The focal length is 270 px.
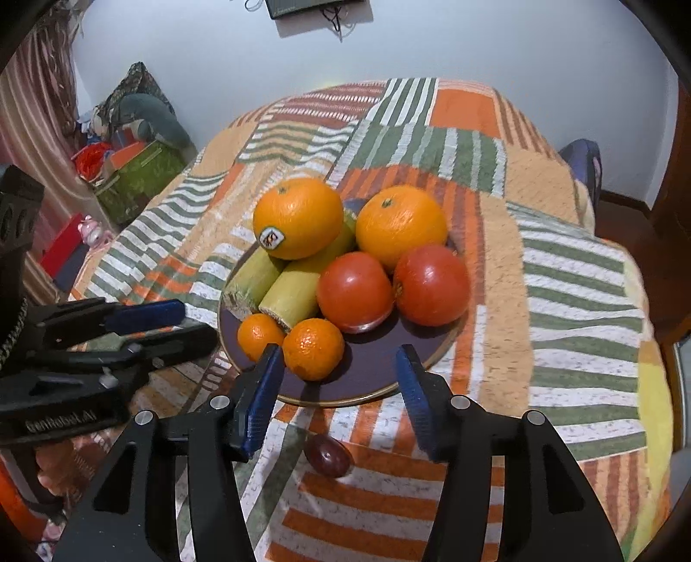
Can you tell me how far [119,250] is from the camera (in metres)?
0.294

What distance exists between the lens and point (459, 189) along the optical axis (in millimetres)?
273

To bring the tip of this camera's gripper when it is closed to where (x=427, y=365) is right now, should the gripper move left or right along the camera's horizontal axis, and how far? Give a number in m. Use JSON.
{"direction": "right", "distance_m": 0.049}

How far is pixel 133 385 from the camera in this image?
76 millimetres

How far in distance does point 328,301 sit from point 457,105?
43.8 centimetres

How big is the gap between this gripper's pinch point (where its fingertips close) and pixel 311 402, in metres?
0.036

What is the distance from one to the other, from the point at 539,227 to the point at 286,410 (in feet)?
0.850

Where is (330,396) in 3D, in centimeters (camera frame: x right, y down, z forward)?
(-0.4, 6.2, 14.3)

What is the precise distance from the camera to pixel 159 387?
177 millimetres

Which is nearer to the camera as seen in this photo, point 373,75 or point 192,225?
point 192,225

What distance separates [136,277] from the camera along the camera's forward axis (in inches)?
10.70

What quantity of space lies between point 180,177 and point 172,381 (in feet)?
1.337

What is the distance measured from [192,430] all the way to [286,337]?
0.312 feet

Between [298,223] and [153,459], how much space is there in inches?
5.50

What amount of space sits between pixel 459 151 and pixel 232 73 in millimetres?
1279

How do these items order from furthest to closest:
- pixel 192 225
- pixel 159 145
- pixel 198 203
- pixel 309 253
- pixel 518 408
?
1. pixel 159 145
2. pixel 198 203
3. pixel 192 225
4. pixel 309 253
5. pixel 518 408

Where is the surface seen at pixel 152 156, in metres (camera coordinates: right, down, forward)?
(-1.036, -0.726, 1.092)

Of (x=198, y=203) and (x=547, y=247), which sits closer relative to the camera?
(x=547, y=247)

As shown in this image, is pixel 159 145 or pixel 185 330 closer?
pixel 185 330

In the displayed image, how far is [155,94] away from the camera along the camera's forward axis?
3.067ft

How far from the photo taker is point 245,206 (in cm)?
32.3

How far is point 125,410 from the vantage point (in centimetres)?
6.6

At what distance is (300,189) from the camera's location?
16.1 cm

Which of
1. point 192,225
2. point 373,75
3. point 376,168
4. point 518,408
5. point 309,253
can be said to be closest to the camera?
point 518,408

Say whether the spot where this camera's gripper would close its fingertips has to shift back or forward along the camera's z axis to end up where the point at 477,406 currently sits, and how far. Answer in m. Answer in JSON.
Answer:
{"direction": "back", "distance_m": 0.058}

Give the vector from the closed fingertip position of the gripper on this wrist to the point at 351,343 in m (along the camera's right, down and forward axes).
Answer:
(0.008, 0.001, 0.045)

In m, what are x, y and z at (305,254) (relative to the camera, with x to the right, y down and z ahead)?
(-0.021, -0.021, 0.172)
